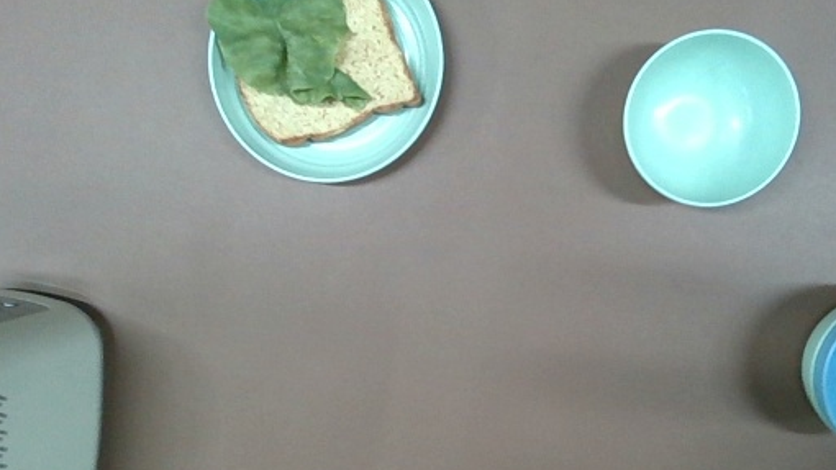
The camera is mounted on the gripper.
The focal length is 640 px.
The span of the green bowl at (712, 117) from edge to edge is 13.2 centimeters.
